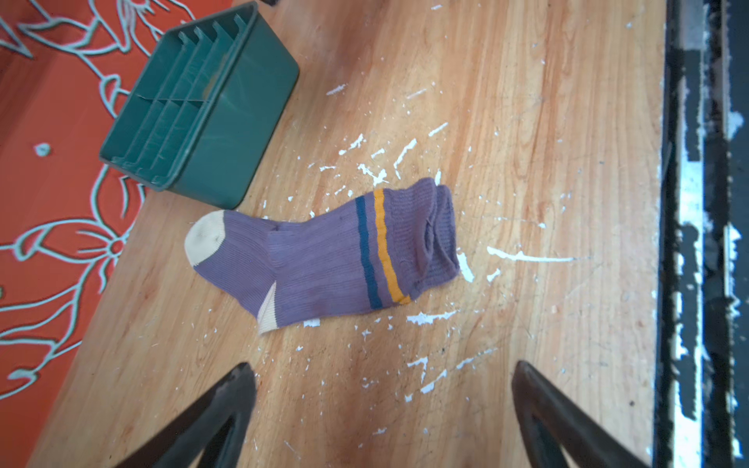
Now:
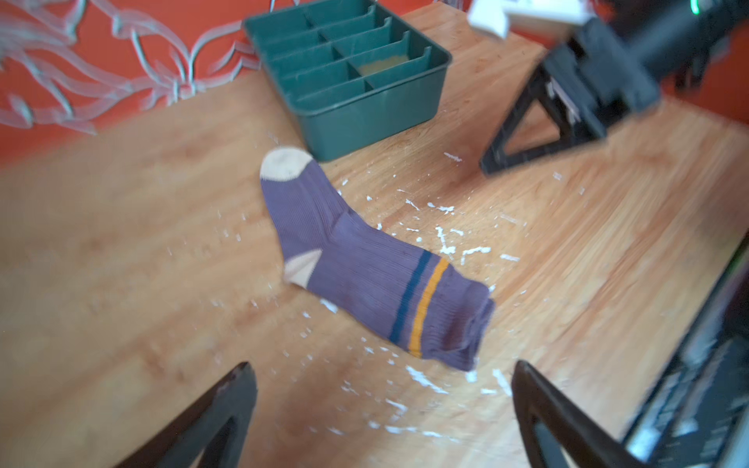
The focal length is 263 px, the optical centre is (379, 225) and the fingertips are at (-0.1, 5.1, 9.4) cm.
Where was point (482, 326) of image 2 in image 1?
[448, 219]
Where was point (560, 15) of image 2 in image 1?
out of view
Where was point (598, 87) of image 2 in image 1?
out of view
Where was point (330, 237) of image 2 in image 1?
[274, 264]
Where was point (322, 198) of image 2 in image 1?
[251, 236]
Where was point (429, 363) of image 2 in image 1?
[423, 298]
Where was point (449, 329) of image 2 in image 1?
[414, 251]
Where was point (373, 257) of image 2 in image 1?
[319, 247]
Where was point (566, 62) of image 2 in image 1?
out of view
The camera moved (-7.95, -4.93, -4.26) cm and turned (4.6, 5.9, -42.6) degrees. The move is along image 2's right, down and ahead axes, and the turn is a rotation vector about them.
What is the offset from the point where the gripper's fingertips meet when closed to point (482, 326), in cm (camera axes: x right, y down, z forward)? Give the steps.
Match in image 1: (448, 219)
Lens distortion: small
Corrected for the turn = (448, 219) rotated by (-4.6, -5.9, 42.6) degrees = (401, 276)
Disparity in x = 401 - 482 = -81 px
Pixels from centre = 401 - 379 = 22 px
Depth = (focal length × move right - pixels from centre × move ahead) / disparity = (263 × (-7.95) - 22 × (-4.26)) / (-81) = (-2090.85 - (-93.72)) / (-81) = -1997.13 / (-81) = 24.7 cm
Right of the camera ≈ 9.6 cm
Down from the camera ≈ 8.9 cm
Offset = (right, down, depth) - fingertips = (9.6, 8.9, 24.7) - (-0.1, 5.1, 9.4) = (9.7, 3.8, 15.3) cm
Would closing now pinch that exact spot? no
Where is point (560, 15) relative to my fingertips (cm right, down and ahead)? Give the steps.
Match in image 1: out of view, so can't triangulate
Depth ≈ 17.7 cm
Right of the camera ≈ 12.2 cm
Down from the camera ≈ -13.3 cm
Offset = (right, down, depth) - fingertips = (12.2, -13.3, 17.7) - (-0.1, 5.1, 9.4) = (12.3, -18.4, 8.3) cm
Would closing now pinch that exact spot? no
